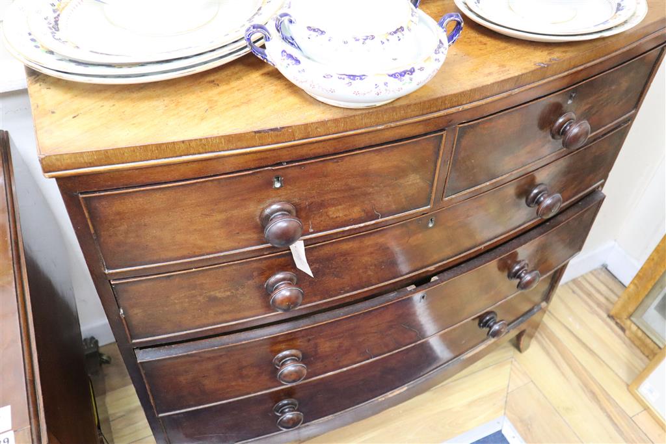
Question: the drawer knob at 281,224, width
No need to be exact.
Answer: 53 millimeters.

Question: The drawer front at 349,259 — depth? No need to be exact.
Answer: 1229 millimeters.

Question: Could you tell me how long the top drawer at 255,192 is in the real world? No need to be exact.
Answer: 486 millimeters.

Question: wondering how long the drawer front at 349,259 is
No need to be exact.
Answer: 799 millimeters.

